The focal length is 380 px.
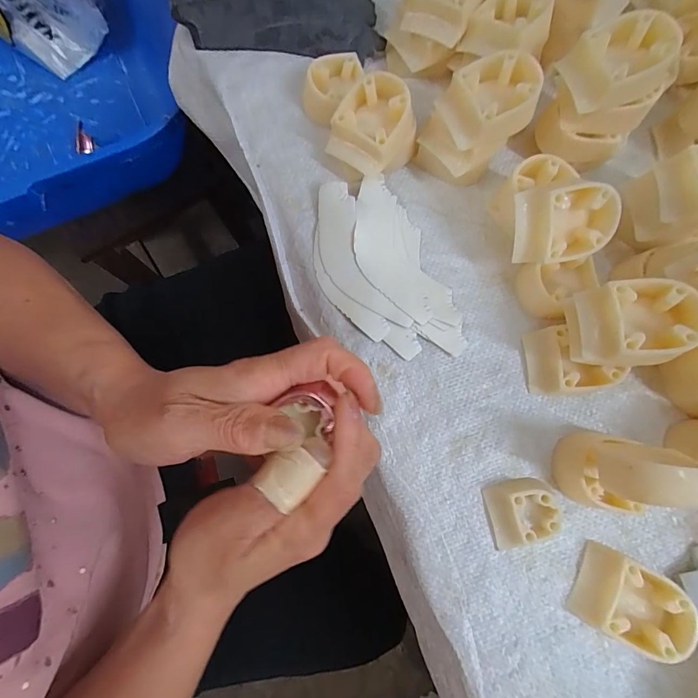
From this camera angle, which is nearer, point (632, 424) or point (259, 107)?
point (632, 424)

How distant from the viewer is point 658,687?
22.8cm

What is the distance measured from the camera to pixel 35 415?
0.230 m

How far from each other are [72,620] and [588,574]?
0.293 metres

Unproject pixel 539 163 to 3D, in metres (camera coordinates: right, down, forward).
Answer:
(0.132, -0.128, 0.260)

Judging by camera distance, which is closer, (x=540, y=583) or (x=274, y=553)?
(x=274, y=553)

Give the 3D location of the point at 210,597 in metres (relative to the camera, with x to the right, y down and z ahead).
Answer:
(-0.064, 0.114, 0.173)

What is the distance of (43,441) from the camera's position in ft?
0.741

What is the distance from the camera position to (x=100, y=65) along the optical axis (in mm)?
579

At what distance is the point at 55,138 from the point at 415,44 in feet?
1.879

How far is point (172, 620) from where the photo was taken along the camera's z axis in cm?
17.8

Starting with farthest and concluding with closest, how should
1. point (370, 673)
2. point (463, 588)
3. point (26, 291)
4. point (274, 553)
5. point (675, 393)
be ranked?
point (370, 673)
point (675, 393)
point (463, 588)
point (26, 291)
point (274, 553)

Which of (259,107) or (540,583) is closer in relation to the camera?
(540,583)

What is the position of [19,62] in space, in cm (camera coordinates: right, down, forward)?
(-50.0, -43.5, 57.2)

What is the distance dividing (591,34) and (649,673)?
1.331 ft

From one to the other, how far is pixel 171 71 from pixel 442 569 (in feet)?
1.466

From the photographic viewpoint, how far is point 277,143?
290 mm

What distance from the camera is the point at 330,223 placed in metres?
0.273

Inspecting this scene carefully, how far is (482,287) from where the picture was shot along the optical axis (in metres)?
0.279

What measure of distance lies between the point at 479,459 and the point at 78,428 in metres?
0.265

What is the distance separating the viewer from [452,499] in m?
0.246

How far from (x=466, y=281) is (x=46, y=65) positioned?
28.48 inches

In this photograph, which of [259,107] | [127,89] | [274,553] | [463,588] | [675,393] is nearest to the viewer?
[274,553]
